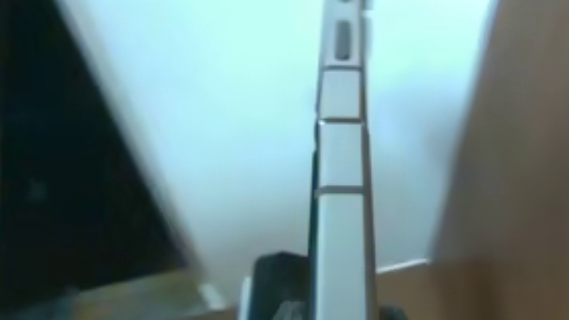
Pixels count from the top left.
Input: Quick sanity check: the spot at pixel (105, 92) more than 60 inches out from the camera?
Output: Nope
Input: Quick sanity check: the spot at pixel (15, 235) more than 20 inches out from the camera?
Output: Yep
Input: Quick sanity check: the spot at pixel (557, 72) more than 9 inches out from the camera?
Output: Yep
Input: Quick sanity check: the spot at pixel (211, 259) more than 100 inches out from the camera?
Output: Nope
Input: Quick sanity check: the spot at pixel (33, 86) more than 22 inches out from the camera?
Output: Yep
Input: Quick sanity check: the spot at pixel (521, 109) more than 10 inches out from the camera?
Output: Yep
